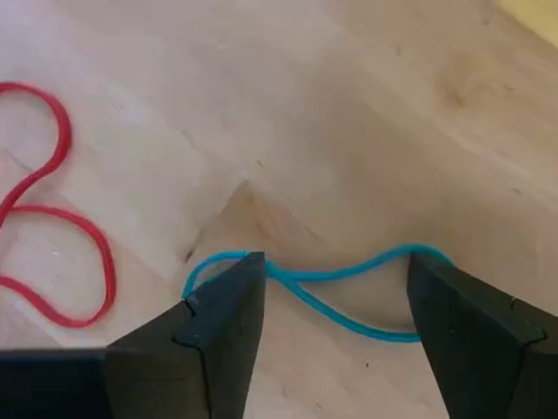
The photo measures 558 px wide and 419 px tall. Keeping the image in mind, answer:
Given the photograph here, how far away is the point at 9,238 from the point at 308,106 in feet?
0.336

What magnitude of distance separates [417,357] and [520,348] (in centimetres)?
4.5

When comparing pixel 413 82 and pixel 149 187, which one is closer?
pixel 413 82

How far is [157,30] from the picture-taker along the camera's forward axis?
102mm

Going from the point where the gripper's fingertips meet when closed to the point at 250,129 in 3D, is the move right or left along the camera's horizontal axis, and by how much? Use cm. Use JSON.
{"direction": "left", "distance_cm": 2.6}

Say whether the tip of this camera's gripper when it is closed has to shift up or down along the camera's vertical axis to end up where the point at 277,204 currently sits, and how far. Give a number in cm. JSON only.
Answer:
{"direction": "up", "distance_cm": 2.0}

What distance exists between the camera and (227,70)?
0.326 feet

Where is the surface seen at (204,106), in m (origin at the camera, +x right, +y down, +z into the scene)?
(-0.020, -0.027, 0.103)

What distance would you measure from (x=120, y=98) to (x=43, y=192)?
0.127ft

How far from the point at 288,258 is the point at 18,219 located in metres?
0.086

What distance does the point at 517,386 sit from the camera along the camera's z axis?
0.059 metres

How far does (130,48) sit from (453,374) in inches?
4.49

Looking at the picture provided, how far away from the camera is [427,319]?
0.091m

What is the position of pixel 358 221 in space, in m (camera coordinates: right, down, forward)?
(0.021, 0.003, 0.097)

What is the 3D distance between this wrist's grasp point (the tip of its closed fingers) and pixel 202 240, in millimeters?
41

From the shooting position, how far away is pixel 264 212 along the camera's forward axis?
4.06 inches

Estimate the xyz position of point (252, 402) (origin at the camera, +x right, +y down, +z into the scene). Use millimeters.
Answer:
(-8, 57, 114)

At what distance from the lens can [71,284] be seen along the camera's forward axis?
0.401ft

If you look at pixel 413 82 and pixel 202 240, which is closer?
pixel 413 82

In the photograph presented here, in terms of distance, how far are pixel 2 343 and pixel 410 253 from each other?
135 millimetres

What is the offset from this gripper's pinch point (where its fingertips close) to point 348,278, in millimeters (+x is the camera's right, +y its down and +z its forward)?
(-1, 0, -8)

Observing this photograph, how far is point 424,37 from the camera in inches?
3.41

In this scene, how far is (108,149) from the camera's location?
0.111m

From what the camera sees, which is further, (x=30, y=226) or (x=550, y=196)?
(x=30, y=226)

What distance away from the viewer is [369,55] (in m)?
0.090
